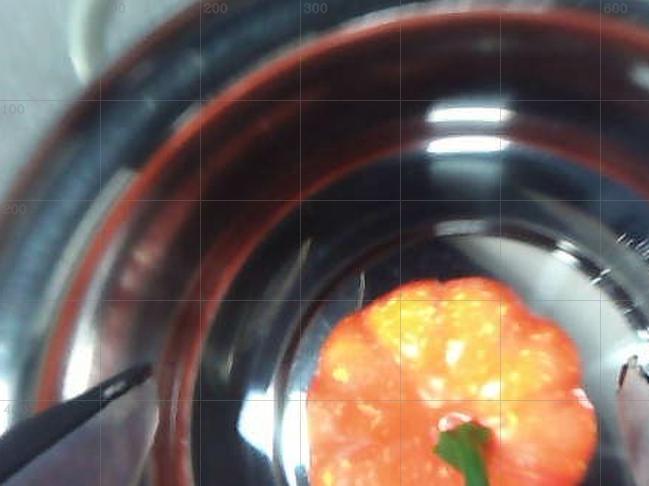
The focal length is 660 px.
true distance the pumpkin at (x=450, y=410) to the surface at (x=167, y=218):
0.086 m
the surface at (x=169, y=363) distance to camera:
0.191 m
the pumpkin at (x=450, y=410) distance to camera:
0.148 m
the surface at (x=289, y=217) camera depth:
0.211 m
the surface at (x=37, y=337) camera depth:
0.154 m
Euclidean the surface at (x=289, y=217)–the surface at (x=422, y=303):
0.067 m
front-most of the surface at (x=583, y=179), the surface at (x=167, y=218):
the surface at (x=167, y=218)
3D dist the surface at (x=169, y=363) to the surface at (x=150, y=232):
0.042 m
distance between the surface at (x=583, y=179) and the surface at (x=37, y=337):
0.159 m
